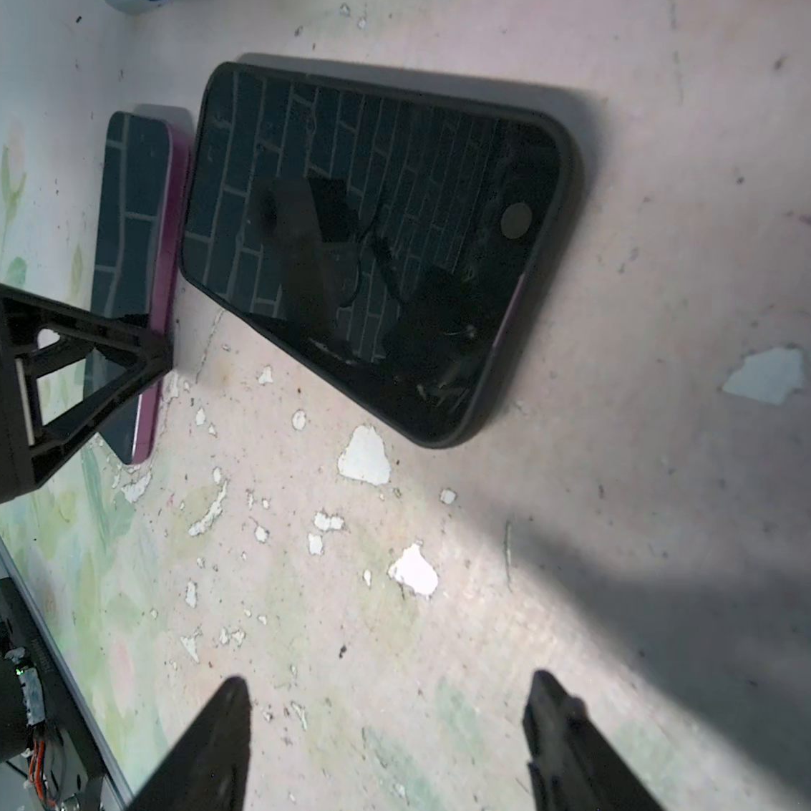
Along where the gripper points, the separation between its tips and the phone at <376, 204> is 80 mm.
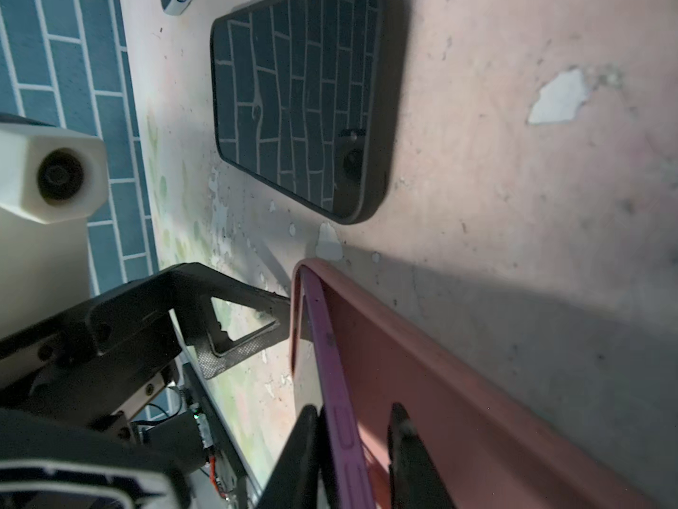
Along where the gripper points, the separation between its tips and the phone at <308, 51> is 75 mm.
